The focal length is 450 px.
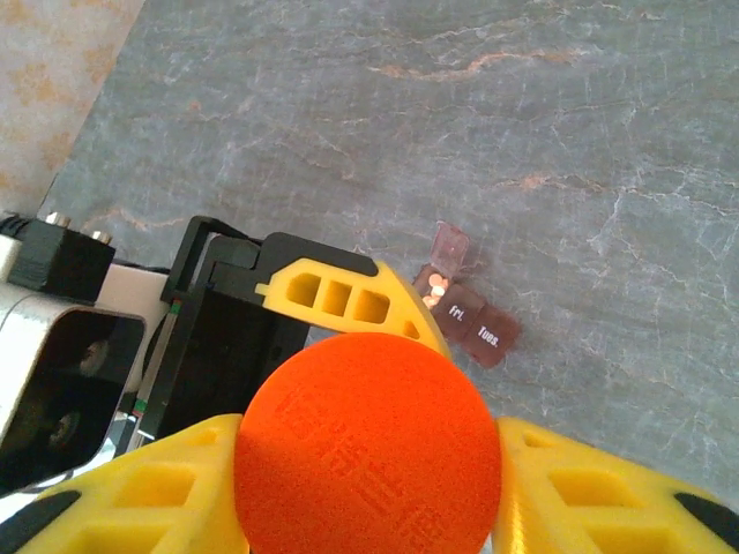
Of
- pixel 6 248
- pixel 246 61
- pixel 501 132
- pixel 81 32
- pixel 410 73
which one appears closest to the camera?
pixel 6 248

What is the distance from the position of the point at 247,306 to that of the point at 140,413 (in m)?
0.05

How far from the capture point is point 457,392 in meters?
0.08

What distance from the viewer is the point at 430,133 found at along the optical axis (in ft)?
1.25

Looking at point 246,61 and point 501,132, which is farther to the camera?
point 246,61

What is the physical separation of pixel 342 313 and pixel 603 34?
1.055ft

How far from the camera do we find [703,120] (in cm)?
30.0

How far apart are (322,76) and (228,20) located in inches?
6.28

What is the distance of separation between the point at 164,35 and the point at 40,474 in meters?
0.58

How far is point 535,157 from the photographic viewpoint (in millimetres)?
343

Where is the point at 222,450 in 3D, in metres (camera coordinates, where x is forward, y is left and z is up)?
(0.075, 0.025, -0.030)

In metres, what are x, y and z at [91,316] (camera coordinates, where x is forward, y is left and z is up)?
(0.104, 0.065, -0.010)

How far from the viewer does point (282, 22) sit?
46.5cm

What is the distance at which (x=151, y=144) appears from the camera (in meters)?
0.53

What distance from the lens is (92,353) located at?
4.23 inches

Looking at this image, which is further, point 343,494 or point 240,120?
point 240,120

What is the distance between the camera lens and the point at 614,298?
309mm

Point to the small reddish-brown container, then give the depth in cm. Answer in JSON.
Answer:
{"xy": [468, 312], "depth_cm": 32.6}
